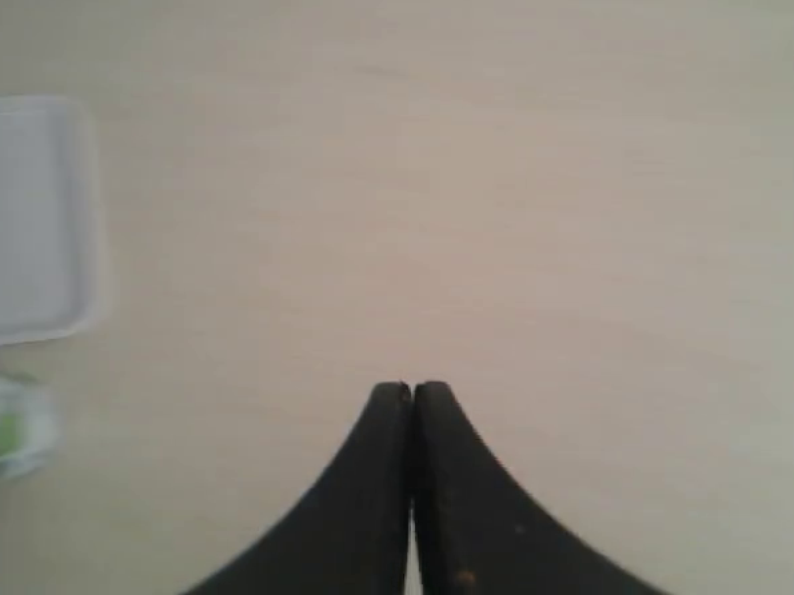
**Question:** Is the bottle near (12, 440) positioned to the left or right of the gripper in this frame?
**Answer:** left

**Question:** how much further forward from fingertips to the bottle near (12, 440)
(Unit: mm)
**Answer:** 230

**Question:** How far should the fingers shift up or down, in the wrist frame, to be in line with the bottle near (12, 440) (mm)?
**Answer:** 168 down

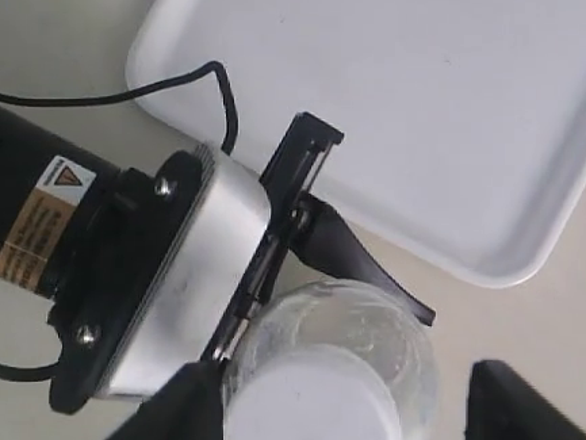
**Question:** Is the tray near (409, 77) positioned to the left or right of the gripper in this frame?
**Answer:** right

**Question:** how much further forward from fingertips to the tray near (409, 77)
(Unit: mm)
**Answer:** 286

**Question:** How far should the fingers shift up or down, in the wrist frame, to be in line with the tray near (409, 77) (mm)?
**Answer:** 20 up

